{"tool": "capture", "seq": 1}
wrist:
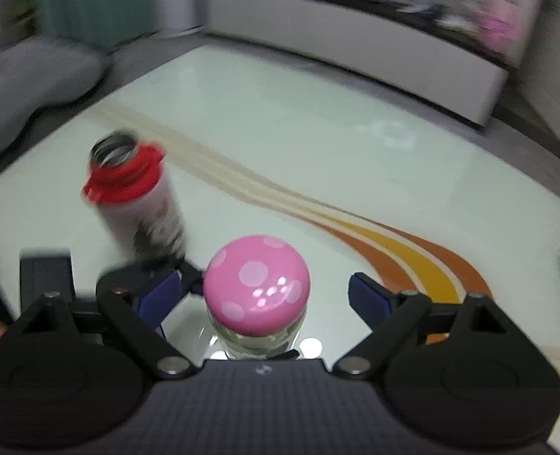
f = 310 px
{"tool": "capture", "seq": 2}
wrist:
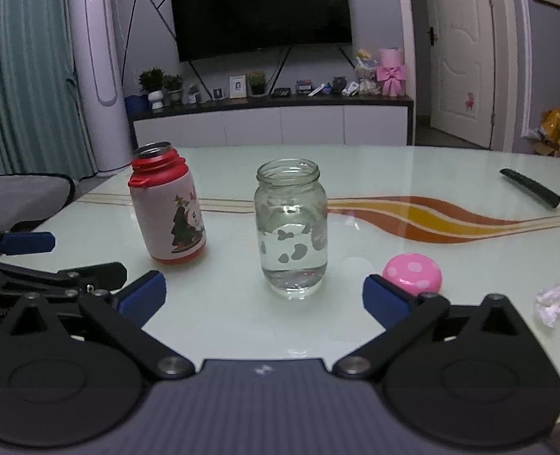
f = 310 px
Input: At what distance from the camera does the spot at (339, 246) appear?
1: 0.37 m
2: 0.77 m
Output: 1
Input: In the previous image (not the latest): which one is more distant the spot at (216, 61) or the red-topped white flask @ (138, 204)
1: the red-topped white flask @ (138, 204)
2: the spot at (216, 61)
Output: 2
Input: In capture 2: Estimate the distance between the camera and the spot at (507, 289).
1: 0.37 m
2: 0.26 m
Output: 2
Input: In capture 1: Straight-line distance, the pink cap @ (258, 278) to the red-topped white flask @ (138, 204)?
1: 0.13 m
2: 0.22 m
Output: 1
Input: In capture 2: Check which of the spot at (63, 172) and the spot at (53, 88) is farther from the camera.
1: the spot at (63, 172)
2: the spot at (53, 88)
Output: 1
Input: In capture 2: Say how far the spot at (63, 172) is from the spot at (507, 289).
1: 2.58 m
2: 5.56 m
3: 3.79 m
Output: 1
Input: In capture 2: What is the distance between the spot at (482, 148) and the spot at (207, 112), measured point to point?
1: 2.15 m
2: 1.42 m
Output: 1
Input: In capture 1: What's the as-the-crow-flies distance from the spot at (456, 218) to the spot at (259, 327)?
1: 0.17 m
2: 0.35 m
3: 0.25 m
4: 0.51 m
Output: 2
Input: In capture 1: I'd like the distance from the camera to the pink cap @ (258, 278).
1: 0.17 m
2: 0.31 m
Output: 1
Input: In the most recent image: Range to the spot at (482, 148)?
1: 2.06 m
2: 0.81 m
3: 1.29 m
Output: 1
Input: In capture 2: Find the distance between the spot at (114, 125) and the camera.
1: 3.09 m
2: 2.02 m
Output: 2
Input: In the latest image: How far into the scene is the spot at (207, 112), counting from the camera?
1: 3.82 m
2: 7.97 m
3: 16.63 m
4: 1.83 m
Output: 4
